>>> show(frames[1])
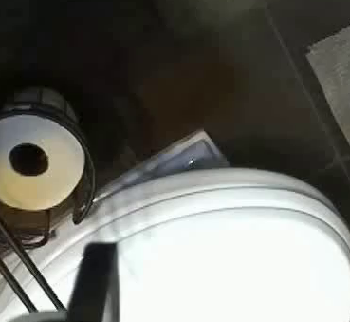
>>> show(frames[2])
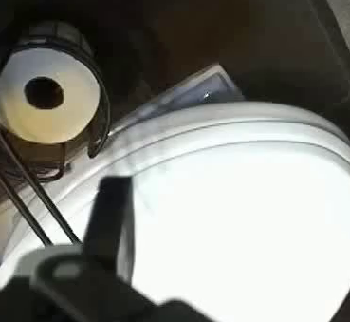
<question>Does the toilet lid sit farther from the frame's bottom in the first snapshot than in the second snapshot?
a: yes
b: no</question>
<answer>b: no</answer>
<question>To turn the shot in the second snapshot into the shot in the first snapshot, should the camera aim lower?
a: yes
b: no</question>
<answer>b: no</answer>
